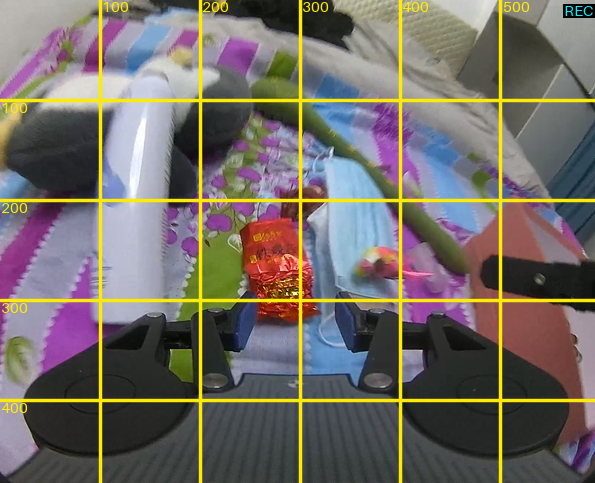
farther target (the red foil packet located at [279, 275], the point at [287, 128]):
the point at [287, 128]
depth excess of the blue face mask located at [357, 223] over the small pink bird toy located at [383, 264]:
4.5 cm
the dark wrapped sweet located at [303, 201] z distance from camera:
28.6 cm
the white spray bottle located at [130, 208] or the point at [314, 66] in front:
the white spray bottle located at [130, 208]
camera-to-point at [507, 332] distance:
22.4 cm
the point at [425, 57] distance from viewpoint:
83.5 cm
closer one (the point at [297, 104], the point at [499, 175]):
the point at [297, 104]
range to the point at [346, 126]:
46.1 cm
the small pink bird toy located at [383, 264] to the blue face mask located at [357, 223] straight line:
6.0 cm
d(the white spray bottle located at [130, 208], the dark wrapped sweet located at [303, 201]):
17.1 cm
